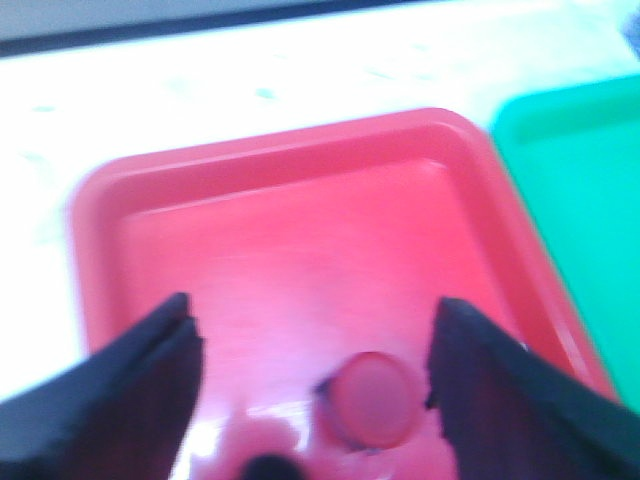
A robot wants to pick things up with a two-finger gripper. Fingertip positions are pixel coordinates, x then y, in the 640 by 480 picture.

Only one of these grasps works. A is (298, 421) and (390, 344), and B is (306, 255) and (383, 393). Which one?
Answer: A

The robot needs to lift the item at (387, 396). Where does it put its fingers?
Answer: [[337, 341], [392, 473]]

